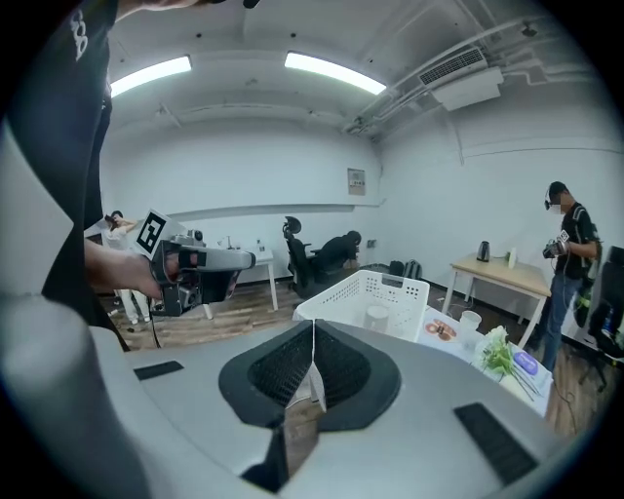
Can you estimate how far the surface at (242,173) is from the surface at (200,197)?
About 0.82m.
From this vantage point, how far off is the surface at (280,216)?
About 2.62m.
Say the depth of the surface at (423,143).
About 1.94m.
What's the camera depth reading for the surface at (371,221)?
About 3.24m.
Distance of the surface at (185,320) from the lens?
About 1.53m.
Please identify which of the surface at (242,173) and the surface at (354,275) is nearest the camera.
The surface at (354,275).
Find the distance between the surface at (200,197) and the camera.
About 2.06m.
